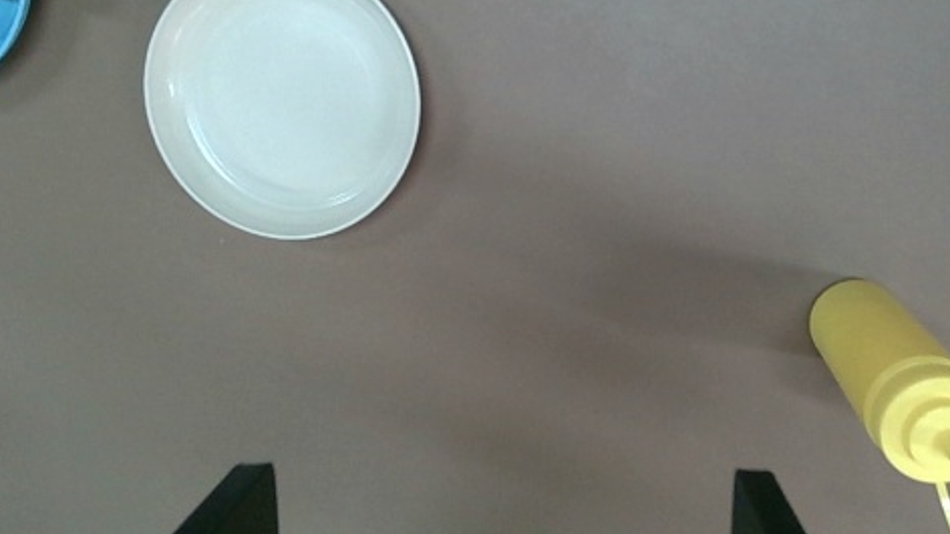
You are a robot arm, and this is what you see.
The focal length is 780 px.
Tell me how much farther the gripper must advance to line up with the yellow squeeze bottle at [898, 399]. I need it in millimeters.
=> Around 230 mm to go.
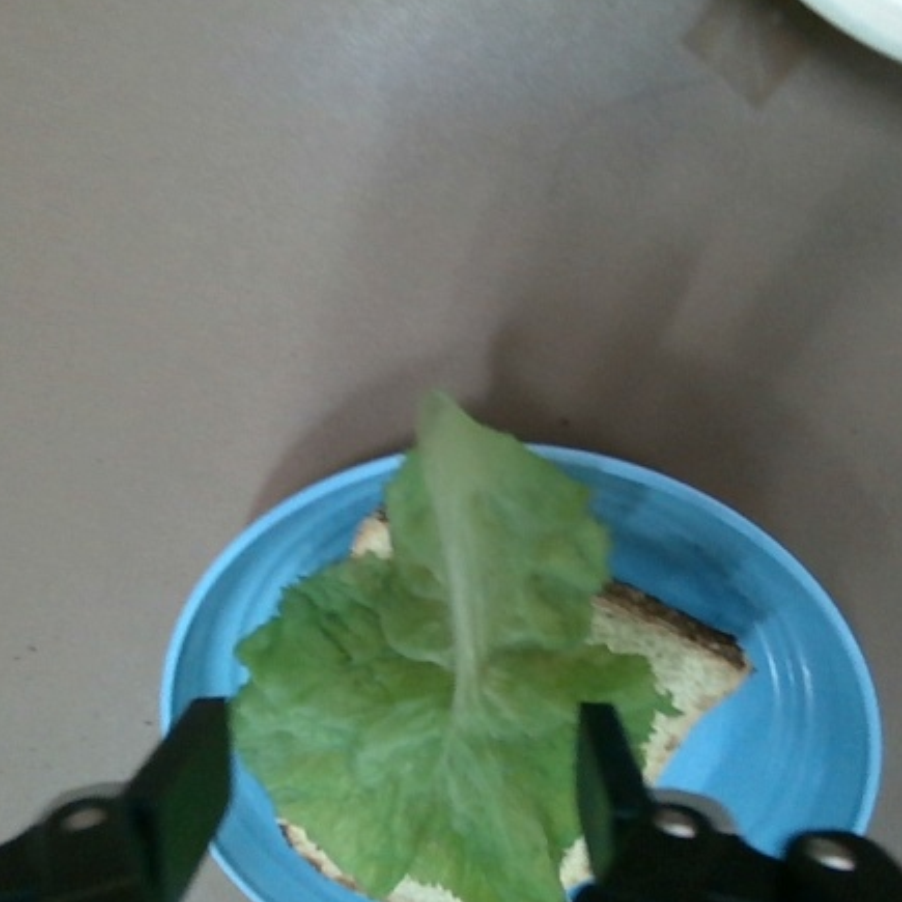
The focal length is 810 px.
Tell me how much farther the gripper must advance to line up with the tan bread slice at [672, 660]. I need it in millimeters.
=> Around 54 mm to go.
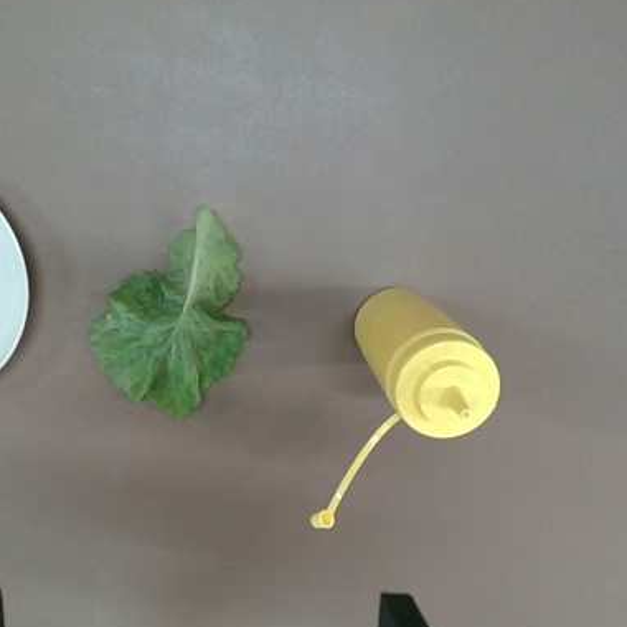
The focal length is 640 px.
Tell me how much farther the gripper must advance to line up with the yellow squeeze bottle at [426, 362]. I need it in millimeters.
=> Around 212 mm to go.
